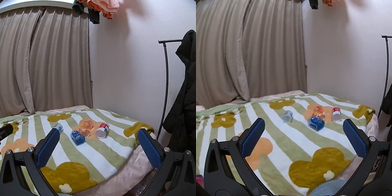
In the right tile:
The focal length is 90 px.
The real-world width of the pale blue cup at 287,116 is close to 65 mm.
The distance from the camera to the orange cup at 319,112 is 614 mm.
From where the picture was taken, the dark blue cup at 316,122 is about 489 mm away.
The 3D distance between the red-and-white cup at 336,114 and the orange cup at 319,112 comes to 121 mm.
